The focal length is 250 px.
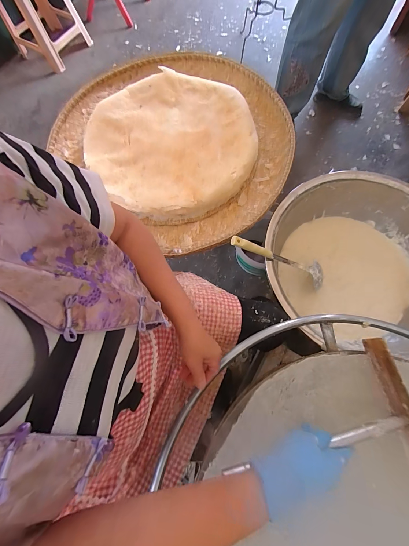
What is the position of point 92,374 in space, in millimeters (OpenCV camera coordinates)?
(-113, 99, 265)

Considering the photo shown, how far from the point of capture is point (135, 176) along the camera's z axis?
0.746m

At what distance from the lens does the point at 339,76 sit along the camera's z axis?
1.208 meters

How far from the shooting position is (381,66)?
52.83 inches

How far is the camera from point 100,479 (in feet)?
1.404

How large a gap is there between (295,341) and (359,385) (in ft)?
0.812

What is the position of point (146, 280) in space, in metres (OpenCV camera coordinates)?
(-0.095, 0.007, 0.414)

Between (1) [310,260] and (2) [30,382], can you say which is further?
(1) [310,260]

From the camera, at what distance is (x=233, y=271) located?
1103 millimetres

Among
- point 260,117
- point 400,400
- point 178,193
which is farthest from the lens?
point 260,117

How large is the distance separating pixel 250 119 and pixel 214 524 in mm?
905

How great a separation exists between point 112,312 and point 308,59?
121.7 cm

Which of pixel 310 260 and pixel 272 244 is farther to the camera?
pixel 310 260

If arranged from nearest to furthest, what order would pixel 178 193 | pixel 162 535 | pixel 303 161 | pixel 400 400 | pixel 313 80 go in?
pixel 162 535, pixel 400 400, pixel 178 193, pixel 313 80, pixel 303 161

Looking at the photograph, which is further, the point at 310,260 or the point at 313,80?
the point at 313,80

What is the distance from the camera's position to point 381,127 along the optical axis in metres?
1.260

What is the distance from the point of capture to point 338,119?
1292mm

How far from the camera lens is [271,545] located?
0.404 meters

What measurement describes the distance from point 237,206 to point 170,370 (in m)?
0.495

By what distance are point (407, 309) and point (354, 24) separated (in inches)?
49.18

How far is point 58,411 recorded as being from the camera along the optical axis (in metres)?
0.233

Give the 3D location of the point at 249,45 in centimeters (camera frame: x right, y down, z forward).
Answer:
(28.7, -146.9, 146.6)

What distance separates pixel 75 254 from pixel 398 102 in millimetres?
1801
